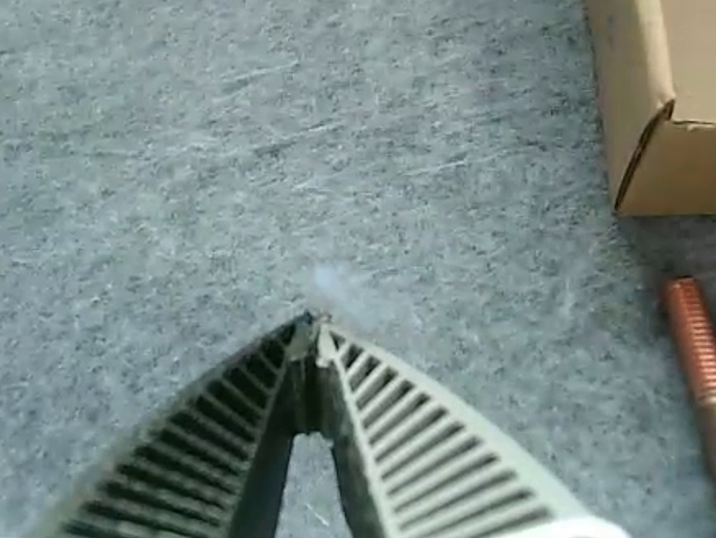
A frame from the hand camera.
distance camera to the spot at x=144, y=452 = 0.10 m
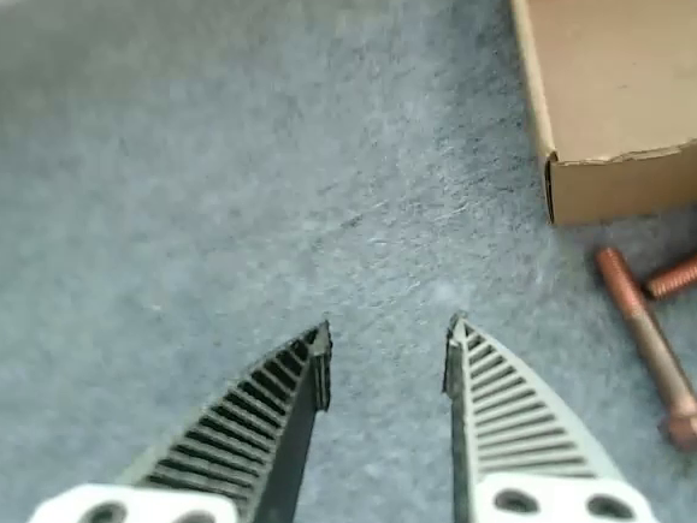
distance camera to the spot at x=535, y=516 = 0.07 m
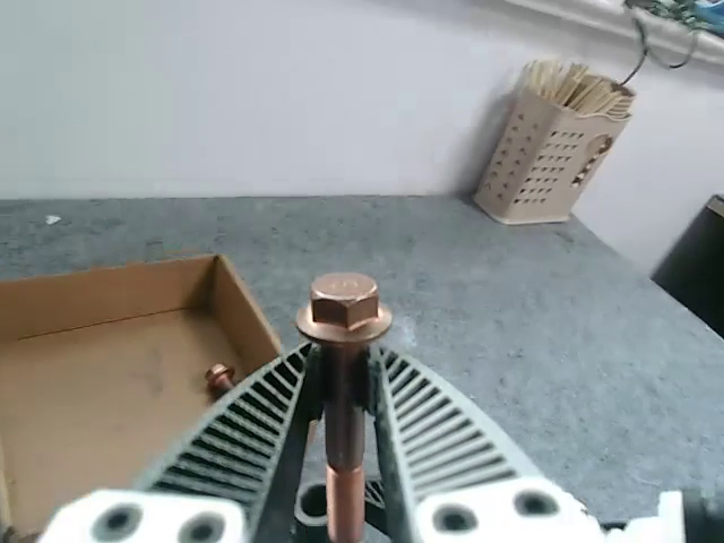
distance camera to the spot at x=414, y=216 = 0.62 m
